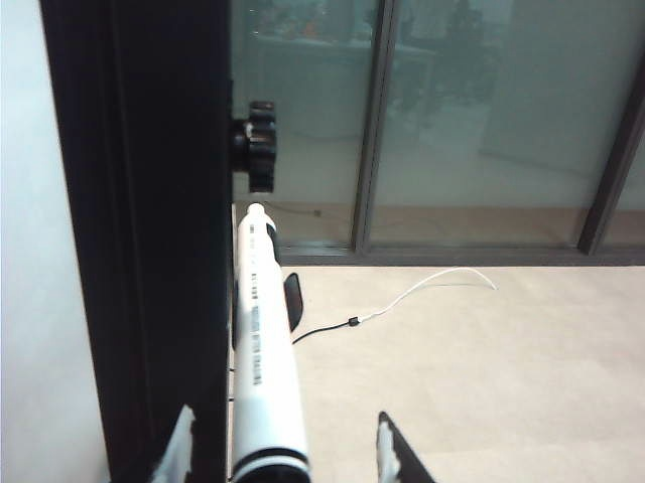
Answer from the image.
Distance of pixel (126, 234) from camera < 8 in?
Yes.
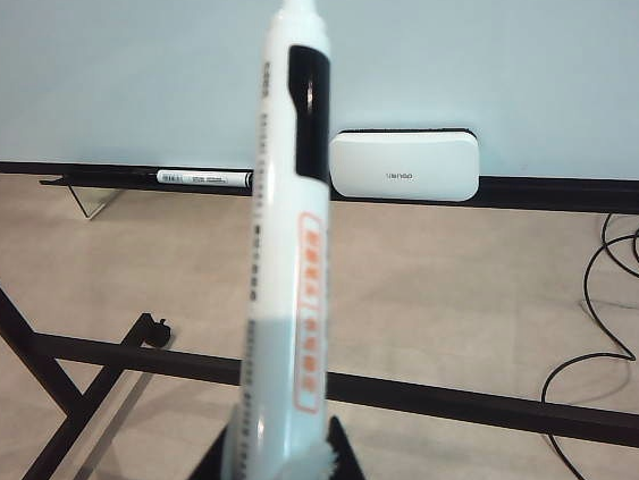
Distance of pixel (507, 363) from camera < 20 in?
No.
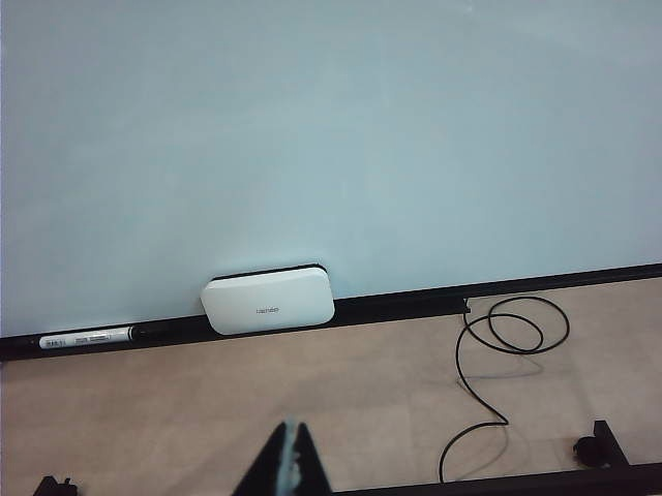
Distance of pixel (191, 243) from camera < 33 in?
Yes.
